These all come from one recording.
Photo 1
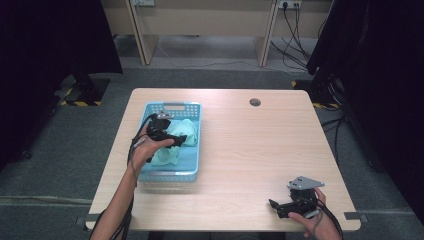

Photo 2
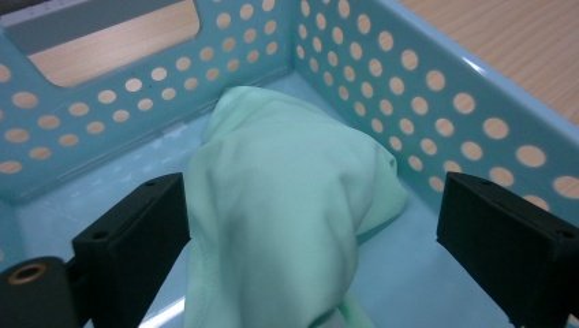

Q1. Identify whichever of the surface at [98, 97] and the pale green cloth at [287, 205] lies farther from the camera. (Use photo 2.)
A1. The surface at [98, 97].

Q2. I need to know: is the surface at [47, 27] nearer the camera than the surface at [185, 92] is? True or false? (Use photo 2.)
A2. True.

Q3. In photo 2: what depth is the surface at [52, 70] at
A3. 224 mm.

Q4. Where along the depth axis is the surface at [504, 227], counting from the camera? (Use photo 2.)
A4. 70 mm.

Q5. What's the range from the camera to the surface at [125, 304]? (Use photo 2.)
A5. 64 mm.

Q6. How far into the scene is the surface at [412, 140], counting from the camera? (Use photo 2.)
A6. 152 mm.

